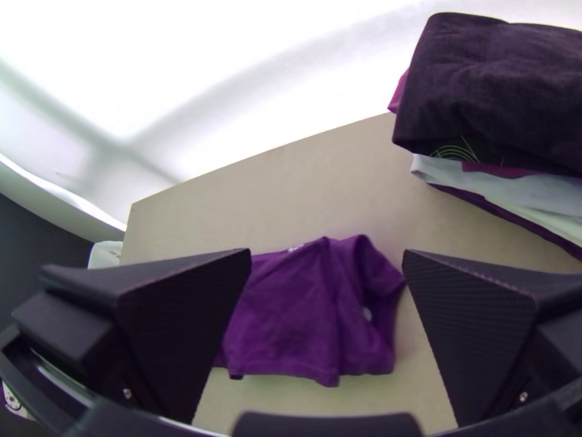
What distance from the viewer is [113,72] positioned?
415 mm

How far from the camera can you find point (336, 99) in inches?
19.49

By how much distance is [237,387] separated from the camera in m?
0.387

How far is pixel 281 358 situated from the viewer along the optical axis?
1.034 feet

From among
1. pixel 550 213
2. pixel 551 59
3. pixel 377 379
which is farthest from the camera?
pixel 377 379

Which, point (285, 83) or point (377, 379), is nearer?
point (377, 379)

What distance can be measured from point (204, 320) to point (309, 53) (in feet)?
1.475

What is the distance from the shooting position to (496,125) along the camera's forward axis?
16.4 centimetres

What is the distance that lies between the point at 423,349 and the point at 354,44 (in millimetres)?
457

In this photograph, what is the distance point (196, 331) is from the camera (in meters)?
0.077

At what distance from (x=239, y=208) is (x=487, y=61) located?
45.0 centimetres

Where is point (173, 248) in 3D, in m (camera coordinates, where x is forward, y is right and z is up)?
(0.593, -0.269, -0.074)

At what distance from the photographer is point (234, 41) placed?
38.4cm

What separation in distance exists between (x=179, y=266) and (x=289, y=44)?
0.433 m

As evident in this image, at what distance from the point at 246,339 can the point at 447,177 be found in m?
0.311

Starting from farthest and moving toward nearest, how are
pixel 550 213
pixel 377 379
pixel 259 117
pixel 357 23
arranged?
pixel 259 117 > pixel 357 23 > pixel 377 379 > pixel 550 213

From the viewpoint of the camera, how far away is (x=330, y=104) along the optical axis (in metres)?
0.509

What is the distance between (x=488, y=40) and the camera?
17.9 centimetres

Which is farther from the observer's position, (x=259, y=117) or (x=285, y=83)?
(x=259, y=117)

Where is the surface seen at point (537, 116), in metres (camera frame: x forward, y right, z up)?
(0.137, 0.184, 0.072)

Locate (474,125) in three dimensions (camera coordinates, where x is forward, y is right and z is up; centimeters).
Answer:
(18.2, 14.9, 7.3)

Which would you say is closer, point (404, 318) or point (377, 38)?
point (404, 318)

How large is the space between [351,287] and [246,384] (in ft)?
0.795
